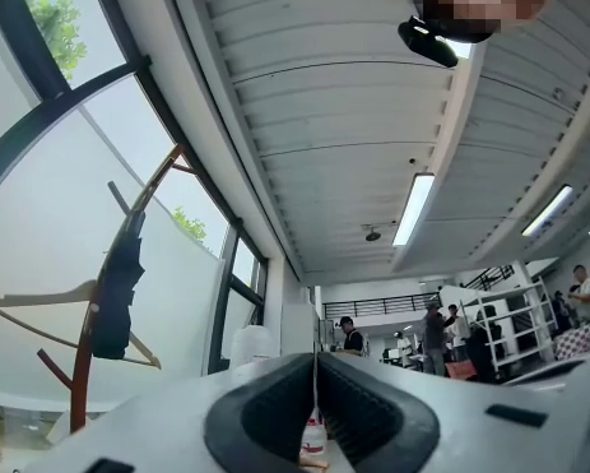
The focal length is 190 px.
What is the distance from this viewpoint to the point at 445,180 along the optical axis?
6.116ft

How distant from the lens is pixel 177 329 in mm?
1164

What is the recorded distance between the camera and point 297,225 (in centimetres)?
272.7

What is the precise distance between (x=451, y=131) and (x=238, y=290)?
2.614m

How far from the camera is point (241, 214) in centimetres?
214.8

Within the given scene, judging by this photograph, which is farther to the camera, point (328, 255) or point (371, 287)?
point (371, 287)

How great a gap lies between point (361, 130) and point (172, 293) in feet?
6.648

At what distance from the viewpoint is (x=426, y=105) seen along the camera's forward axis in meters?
1.306

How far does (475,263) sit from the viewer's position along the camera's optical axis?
2.933m

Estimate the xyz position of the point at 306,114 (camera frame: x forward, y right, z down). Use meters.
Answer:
(1.535, 0.084, -1.062)

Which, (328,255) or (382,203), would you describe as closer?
(382,203)

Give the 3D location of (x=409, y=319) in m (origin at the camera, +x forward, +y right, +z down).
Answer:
(3.486, 2.467, 1.767)

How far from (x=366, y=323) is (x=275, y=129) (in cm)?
384.4

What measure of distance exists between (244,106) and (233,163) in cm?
50.6

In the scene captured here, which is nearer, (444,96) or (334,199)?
(444,96)

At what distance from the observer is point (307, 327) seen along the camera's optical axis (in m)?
2.242

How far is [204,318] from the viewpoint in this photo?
146.8cm

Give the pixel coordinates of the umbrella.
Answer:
(117, 292)
